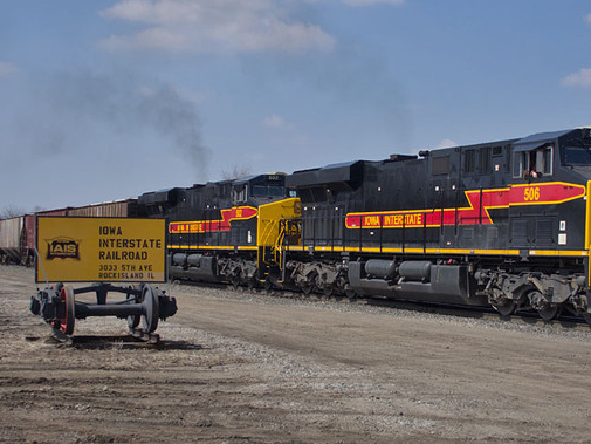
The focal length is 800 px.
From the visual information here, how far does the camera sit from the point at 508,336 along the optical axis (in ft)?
46.3

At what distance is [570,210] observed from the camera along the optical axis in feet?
50.7

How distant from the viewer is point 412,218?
67.0 ft

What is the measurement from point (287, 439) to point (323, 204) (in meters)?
18.2

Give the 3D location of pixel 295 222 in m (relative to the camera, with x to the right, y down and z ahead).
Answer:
(0.01, 0.00, 26.37)

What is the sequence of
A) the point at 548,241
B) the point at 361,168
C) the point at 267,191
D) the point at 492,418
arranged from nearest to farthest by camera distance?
1. the point at 492,418
2. the point at 548,241
3. the point at 361,168
4. the point at 267,191

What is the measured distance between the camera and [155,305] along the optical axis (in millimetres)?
12196

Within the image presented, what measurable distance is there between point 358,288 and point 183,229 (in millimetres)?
13461

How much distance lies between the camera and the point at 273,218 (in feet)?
88.7

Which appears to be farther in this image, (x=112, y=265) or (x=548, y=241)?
(x=548, y=241)

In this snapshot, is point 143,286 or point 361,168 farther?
point 361,168

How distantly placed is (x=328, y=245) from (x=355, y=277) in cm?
202

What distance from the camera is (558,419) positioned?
24.3 feet

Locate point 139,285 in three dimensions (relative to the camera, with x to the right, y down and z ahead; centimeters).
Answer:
(-254, 104, 1327)

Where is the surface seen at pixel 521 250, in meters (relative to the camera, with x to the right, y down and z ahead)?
(4.78, 0.60, 16.60)

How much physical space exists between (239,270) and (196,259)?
3.54m

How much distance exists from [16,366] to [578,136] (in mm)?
11411

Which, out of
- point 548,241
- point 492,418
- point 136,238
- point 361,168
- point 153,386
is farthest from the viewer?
point 361,168

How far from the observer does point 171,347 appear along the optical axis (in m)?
12.1

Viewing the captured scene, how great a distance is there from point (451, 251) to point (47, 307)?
10081 millimetres

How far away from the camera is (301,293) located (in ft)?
87.1

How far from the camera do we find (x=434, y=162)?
19.8m

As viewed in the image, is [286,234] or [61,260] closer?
[61,260]
